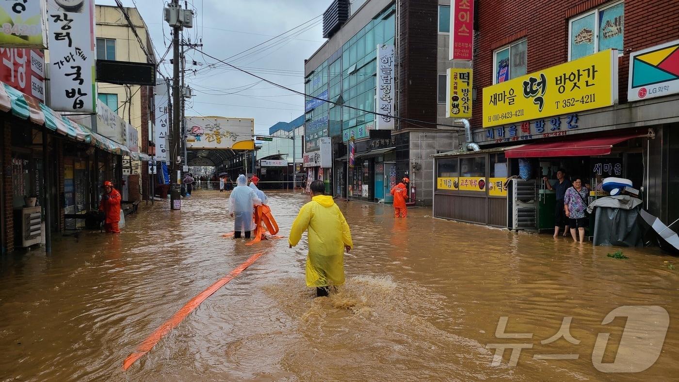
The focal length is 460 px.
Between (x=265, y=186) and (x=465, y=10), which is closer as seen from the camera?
(x=465, y=10)

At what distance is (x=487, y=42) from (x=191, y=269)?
41.2ft

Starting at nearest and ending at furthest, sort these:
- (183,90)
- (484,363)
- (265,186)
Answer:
1. (484,363)
2. (183,90)
3. (265,186)

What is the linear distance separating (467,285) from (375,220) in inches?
390

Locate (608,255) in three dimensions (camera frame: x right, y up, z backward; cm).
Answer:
(523, -125, -899)

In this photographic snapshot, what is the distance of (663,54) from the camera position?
912 cm

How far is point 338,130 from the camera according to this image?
33.9 m

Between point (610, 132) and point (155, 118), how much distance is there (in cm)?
3137

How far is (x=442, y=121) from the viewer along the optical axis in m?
23.9

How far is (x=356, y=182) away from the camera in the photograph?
103 feet

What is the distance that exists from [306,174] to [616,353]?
1705 inches

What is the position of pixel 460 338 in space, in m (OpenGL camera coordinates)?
(1.23, -1.49, -4.67)

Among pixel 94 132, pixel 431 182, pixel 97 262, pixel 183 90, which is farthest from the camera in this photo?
pixel 183 90

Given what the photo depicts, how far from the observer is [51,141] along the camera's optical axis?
38.1ft

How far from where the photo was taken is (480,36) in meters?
16.2

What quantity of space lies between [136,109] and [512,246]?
26.7m

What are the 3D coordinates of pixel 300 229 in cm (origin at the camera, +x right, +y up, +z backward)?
(-49, -48, -576)

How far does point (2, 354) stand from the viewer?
4234mm

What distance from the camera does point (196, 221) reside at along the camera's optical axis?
55.0 ft

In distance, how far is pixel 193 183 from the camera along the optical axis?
63.7m

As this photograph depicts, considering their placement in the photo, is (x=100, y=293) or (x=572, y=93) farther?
(x=572, y=93)

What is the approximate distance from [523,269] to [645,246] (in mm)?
3987

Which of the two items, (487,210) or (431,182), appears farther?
(431,182)
